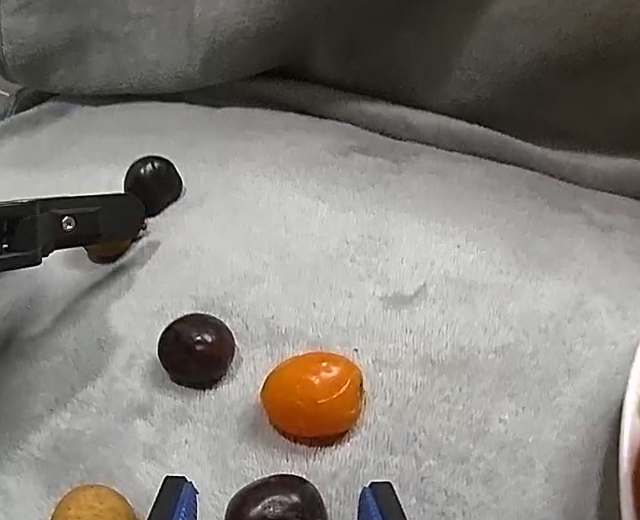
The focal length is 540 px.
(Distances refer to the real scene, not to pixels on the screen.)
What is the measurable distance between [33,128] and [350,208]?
9.67 inches

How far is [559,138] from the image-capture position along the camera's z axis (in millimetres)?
234

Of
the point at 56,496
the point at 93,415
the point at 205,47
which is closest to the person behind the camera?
the point at 56,496

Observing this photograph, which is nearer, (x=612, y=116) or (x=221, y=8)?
(x=612, y=116)

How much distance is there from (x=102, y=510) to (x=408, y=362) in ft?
0.33

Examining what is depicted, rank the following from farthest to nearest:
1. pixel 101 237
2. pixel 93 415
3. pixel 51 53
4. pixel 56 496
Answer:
pixel 51 53 → pixel 101 237 → pixel 93 415 → pixel 56 496

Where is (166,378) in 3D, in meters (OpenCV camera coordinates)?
(-0.050, 0.038, 0.169)

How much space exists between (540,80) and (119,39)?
23.8 cm

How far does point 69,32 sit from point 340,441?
0.985 feet

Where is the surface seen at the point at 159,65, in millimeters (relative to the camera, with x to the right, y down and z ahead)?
(-91, -118, 298)

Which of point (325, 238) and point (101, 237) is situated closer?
point (101, 237)

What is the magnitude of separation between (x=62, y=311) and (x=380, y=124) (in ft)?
0.56

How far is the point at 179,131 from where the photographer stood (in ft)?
0.95

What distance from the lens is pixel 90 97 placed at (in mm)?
341

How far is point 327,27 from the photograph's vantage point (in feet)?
0.82

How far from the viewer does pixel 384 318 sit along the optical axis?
17.7 centimetres

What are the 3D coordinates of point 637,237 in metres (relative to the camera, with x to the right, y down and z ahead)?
(0.129, -0.015, 0.194)

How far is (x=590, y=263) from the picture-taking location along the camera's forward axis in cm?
18.6

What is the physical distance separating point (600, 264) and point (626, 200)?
0.163 ft

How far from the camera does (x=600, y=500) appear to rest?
0.404ft

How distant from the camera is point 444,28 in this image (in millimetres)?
231

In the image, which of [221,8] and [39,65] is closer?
[221,8]

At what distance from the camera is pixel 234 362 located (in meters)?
0.17
